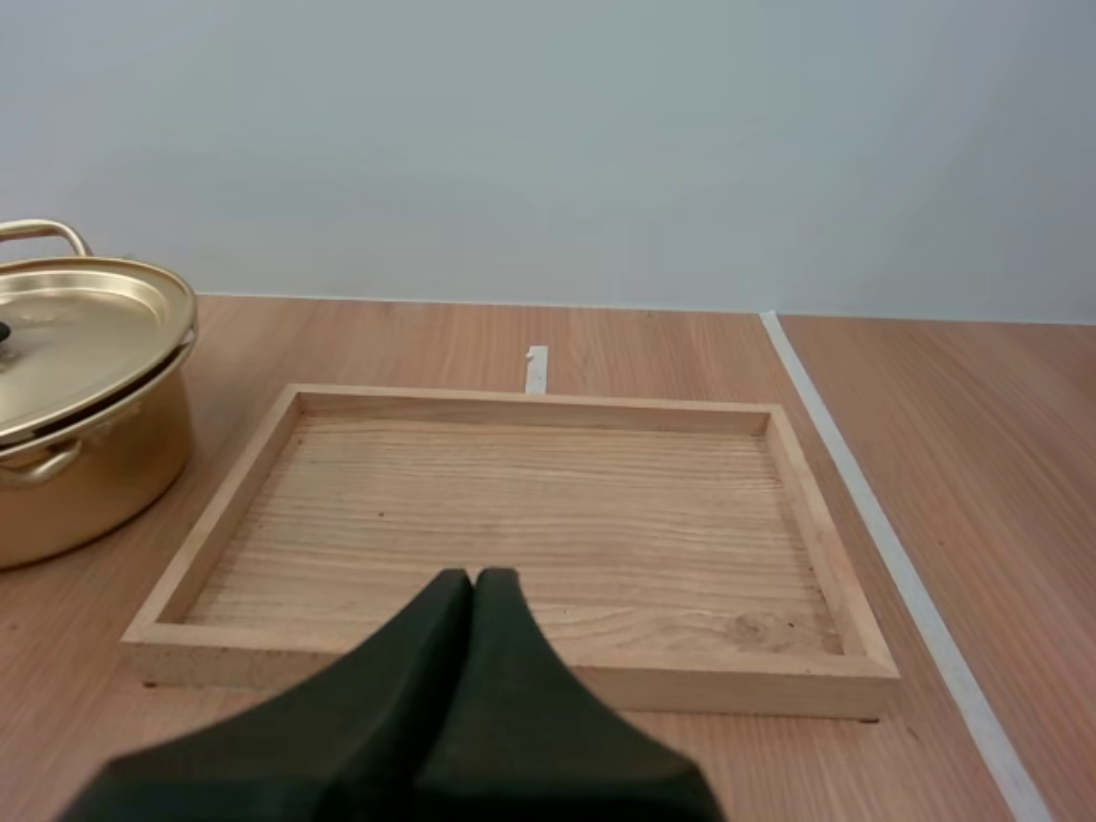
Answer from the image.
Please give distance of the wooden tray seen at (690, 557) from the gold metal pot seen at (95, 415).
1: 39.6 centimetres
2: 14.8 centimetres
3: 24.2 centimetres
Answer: 3
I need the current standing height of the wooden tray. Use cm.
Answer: 2.4 centimetres
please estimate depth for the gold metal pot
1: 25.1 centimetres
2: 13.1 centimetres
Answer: 1
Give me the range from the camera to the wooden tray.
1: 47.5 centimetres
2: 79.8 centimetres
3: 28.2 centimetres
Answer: 3
